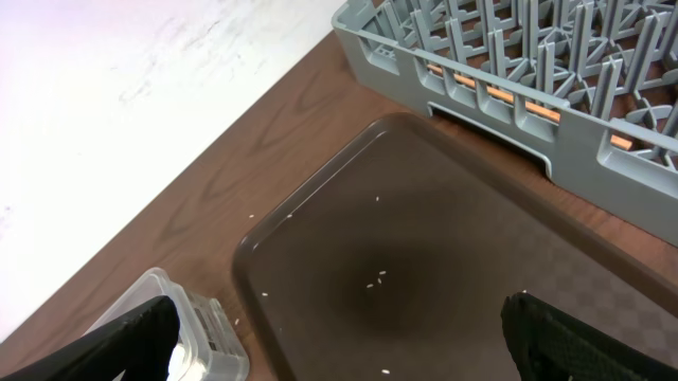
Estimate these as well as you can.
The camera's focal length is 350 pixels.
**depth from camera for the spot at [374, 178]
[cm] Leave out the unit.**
41.6

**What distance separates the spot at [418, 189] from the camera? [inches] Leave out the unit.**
15.1

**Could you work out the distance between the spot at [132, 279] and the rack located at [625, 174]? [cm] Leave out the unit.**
61.1

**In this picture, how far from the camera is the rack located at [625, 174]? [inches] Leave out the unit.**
9.9

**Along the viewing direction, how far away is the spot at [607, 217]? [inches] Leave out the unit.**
11.6

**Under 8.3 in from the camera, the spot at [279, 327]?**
Nope.

